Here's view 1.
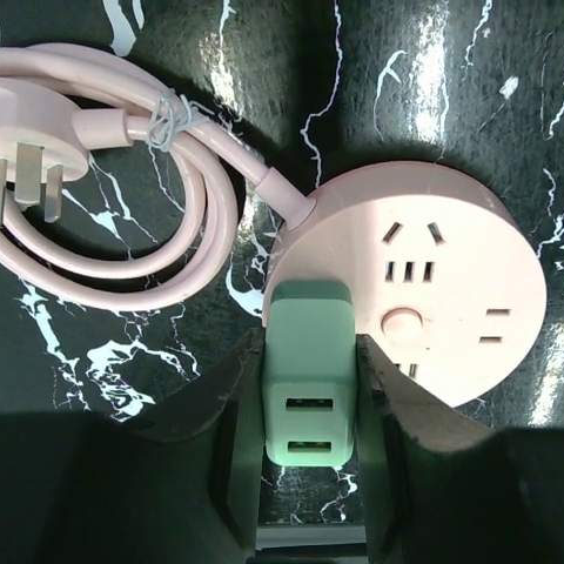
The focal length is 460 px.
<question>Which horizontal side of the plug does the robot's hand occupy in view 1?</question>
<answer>right</answer>
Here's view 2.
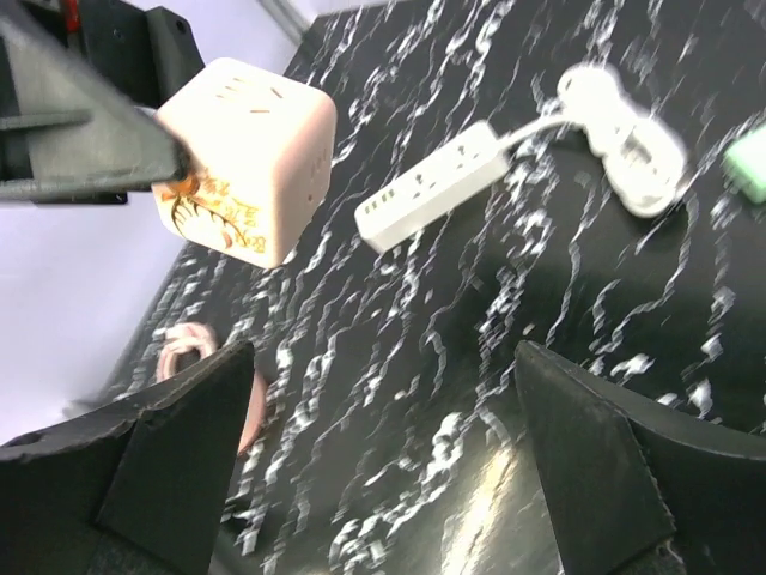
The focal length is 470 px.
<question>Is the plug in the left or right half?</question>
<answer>left</answer>
